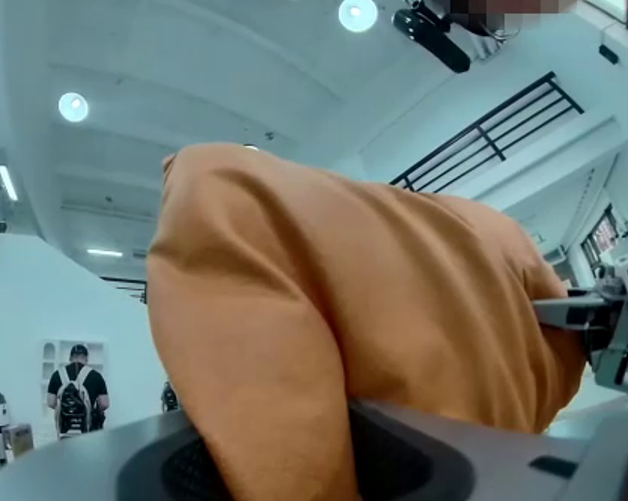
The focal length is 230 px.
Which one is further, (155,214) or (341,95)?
(155,214)

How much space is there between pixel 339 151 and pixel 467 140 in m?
2.494

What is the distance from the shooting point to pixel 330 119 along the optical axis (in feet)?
15.752

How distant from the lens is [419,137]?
11.682 ft

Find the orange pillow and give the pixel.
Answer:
(271, 399)

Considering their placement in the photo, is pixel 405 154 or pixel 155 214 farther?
pixel 155 214

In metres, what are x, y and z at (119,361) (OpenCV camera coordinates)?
(-2.832, 1.527, 2.371)

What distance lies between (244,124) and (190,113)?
44.32 inches

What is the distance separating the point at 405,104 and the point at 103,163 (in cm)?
635.8

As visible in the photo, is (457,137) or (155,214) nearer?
(457,137)

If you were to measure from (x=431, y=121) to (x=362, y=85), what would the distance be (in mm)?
1778

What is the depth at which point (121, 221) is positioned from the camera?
527.1cm

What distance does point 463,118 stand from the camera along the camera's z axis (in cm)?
304.8

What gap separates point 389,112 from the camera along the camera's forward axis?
3903mm

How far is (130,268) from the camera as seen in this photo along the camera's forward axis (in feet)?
21.088

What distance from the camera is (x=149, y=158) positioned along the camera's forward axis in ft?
14.416

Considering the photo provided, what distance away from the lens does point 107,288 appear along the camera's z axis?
274.8 centimetres

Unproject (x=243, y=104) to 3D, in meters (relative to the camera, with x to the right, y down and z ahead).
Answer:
(-1.351, -2.965, 4.139)
